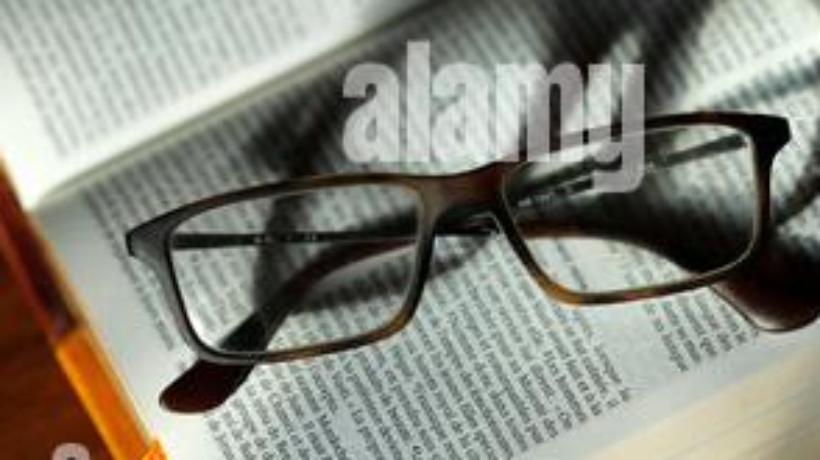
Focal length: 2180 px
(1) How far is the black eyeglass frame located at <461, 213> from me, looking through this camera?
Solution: From the lens, the black eyeglass frame located at <461, 213> is about 45.7 cm away.
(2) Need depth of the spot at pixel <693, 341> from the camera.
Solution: The distance between the lens and the spot at pixel <693, 341> is 45.5 cm.
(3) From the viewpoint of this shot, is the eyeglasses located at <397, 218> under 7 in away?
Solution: No.
